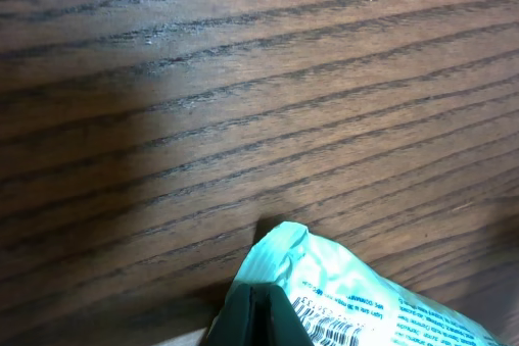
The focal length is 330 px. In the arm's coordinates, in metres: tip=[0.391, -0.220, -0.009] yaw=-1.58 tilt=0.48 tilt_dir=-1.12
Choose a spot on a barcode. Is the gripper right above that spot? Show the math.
Barcode: at (333, 333)
Spot straight below the gripper: (250, 295)
Error right in the image ≈ 0.020 m
Error up in the image ≈ -0.009 m
Image right, in the arm's axes = (cos(yaw), sin(yaw)) = (cos(-1.58), sin(-1.58)) = (-0.009, -1.000)
Image up, in the arm's axes = (-sin(yaw), cos(yaw)) = (1.000, -0.009)
Move = error right × image right + error up × image up = 0.020 × (-0.009, -1.000) + (-0.009) × (1.000, -0.009) = (-0.009, -0.020) m
New position = tip + move = (0.391, -0.220) + (-0.009, -0.020) = (0.382, -0.240) m
Distance to move = √((-0.009)² + (-0.020)²) = 0.022 m
Lined up (within 0.02 m)? 0.022 ≥ 0.02, so no
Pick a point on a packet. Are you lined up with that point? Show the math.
Packet: at (374, 325)
Spot straight below the gripper: (250, 295)
Error right in the image ≈ 0.032 m
Error up in the image ≈ -0.007 m
Image right, in the arm's axes = (cos(yaw), sin(yaw)) = (cos(-1.58), sin(-1.58)) = (-0.009, -1.000)
Image up, in the arm's axes = (-sin(yaw), cos(yaw)) = (1.000, -0.009)
Move = error right × image right + error up × image up = 0.032 × (-0.009, -1.000) + (-0.007) × (1.000, -0.009) = (-0.007, -0.032) m
New position = tip + move = (0.391, -0.220) + (-0.007, -0.032) = (0.384, -0.252) m
Distance to move = √((-0.007)² + (-0.032)²) = 0.033 m
Lined up (within 0.02 m)? 0.033 ≥ 0.02, so no
